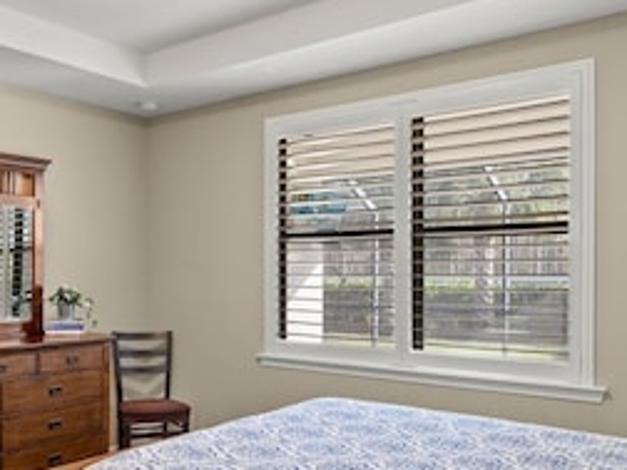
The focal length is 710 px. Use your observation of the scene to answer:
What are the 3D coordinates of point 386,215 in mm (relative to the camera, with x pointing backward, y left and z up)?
(-4274, -380, 103)

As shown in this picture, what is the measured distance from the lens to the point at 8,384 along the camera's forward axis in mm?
3530

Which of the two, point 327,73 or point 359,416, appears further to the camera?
point 327,73

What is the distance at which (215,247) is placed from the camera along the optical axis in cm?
480

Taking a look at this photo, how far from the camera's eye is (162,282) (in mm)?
5031

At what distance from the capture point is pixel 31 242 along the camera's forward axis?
4184 mm

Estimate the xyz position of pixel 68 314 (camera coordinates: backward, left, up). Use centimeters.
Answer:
(-439, 161, -52)

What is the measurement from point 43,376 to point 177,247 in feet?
4.99

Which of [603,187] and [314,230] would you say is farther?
[314,230]

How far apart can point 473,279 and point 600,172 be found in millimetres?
780

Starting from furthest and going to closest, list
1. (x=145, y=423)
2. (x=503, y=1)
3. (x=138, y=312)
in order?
1. (x=138, y=312)
2. (x=145, y=423)
3. (x=503, y=1)

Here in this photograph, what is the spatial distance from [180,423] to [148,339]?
29.5 inches

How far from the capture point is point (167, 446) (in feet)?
7.02

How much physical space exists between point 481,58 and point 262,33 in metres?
1.14

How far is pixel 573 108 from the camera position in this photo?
3720 mm

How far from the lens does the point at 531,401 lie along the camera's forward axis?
3.73 m

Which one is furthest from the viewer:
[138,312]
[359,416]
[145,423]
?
[138,312]

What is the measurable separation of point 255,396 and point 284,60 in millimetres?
2095

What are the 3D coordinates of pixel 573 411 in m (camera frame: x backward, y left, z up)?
(-3.63, -1.19, -0.86)

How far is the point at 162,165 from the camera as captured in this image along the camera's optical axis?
16.7 feet

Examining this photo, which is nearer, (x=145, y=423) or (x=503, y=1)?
(x=503, y=1)

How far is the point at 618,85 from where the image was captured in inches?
143

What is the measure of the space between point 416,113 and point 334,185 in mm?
642
